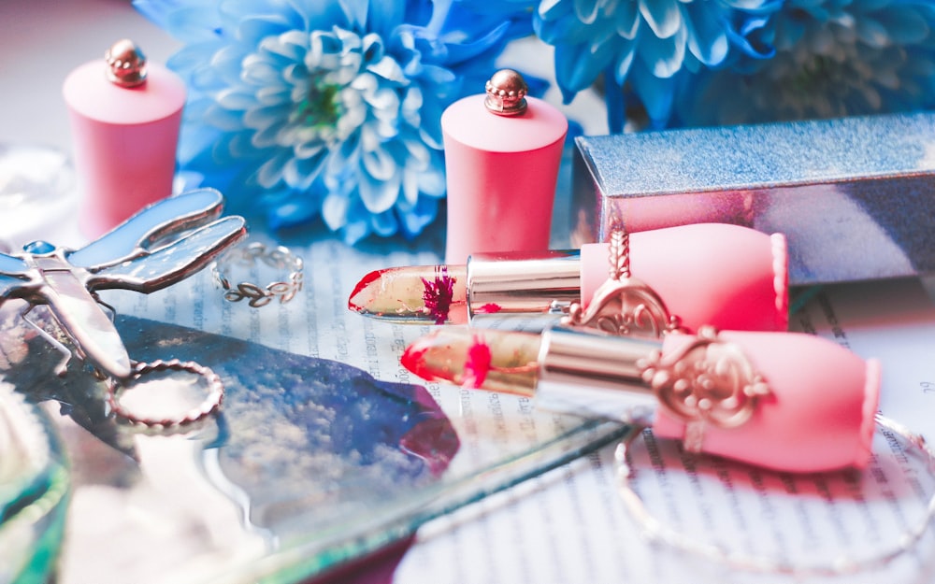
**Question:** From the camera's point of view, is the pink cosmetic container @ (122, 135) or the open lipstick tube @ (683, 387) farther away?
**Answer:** pink cosmetic container

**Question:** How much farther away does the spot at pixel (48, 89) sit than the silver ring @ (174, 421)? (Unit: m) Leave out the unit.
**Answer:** 0.083

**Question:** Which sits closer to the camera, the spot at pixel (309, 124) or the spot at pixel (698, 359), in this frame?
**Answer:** spot at pixel (698, 359)

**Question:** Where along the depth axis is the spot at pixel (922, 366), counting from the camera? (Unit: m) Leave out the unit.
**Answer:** 0.267

